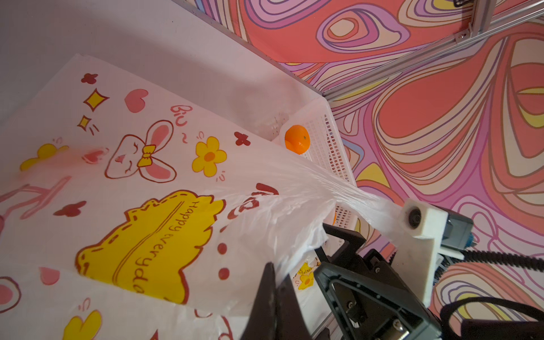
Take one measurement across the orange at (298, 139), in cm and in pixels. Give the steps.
Physical span ~ 6.9 cm
Edge pixels: (285, 139), (309, 139)
Apparent span = 309 - 285 = 24 px
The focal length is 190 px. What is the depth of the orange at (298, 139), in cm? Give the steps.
Depth = focal length * physical span / apparent span = 190 * 6.9 / 24 = 54.6 cm
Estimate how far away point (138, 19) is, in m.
0.297
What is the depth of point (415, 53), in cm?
60.9
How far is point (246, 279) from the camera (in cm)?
11.9
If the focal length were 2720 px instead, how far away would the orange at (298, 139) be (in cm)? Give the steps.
Depth = focal length * physical span / apparent span = 2720 * 6.9 / 24 = 782.0 cm
